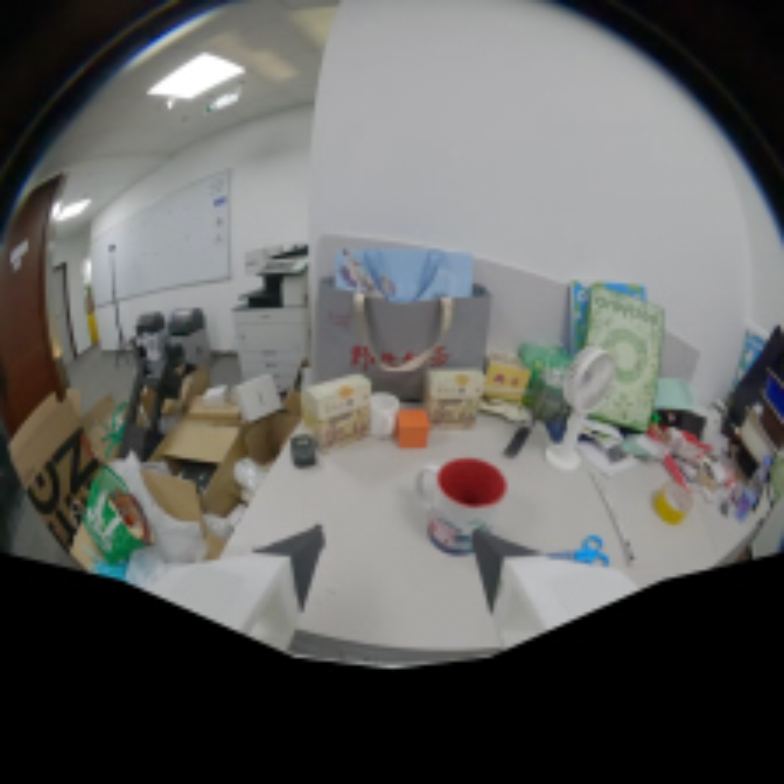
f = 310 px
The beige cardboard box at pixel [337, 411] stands 112 mm high.
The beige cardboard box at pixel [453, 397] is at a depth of 537 mm.
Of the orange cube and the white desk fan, the orange cube is less tall.
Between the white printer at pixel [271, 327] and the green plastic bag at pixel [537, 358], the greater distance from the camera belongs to the white printer.
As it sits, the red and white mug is 92 mm tall.
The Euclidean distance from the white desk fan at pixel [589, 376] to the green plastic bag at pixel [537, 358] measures 205 mm.
